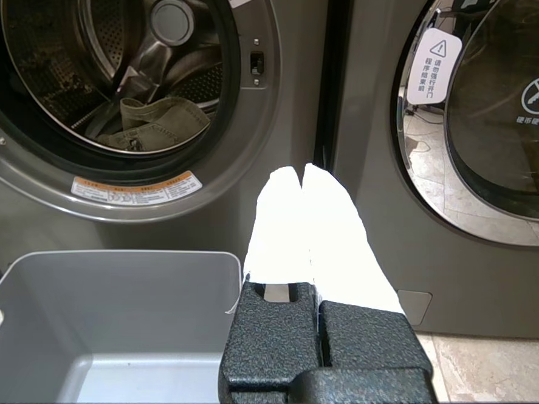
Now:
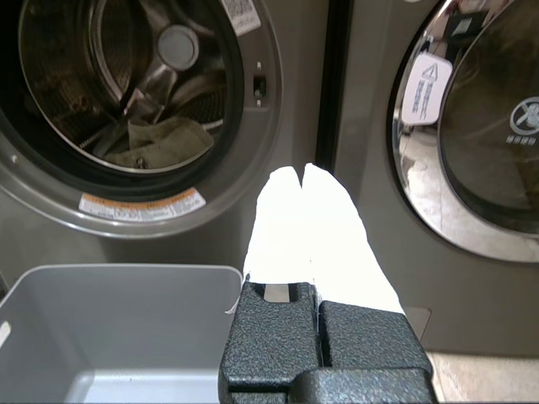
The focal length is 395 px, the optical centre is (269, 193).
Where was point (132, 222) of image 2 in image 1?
[126, 205]
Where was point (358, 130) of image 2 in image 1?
[361, 111]
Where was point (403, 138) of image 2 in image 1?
[406, 117]
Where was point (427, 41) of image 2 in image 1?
[434, 15]
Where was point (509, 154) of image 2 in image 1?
[516, 134]
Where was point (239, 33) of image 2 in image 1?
[234, 5]
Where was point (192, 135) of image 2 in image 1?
[188, 115]
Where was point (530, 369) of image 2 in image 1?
[530, 351]
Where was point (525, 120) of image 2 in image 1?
[538, 99]
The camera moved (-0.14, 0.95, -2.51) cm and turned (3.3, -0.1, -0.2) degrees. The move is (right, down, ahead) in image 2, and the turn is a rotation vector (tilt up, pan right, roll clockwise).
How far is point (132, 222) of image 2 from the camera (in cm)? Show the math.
Same point in image 1: (126, 205)
Lens distortion: small
Corrected for the turn = (126, 205) rotated by (-3.3, 0.1, 0.2) degrees = (126, 227)
Parallax in x = 126 - 132 = -6 px, too small to triangulate
Estimated depth: about 78.2 cm
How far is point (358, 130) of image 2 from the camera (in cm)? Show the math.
Same point in image 1: (361, 111)
Lens distortion: small
Corrected for the turn = (361, 111) rotated by (-3.3, 0.1, 0.2) degrees = (361, 135)
Parallax in y = 135 - 130 = 5 px, too small to triangulate
Estimated depth: about 63.4 cm
